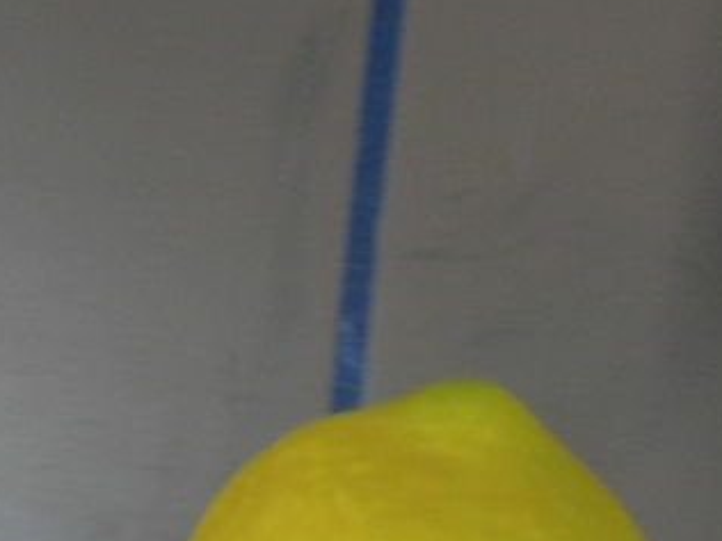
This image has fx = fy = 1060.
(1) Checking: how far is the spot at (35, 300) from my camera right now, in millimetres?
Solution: 329 mm
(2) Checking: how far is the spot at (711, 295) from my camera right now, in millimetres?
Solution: 324 mm
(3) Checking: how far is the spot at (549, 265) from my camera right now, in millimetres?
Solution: 325 mm
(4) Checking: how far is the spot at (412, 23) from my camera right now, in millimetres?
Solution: 322 mm
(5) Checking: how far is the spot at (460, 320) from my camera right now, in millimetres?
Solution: 326 mm
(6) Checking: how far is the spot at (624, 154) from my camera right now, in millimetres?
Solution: 322 mm
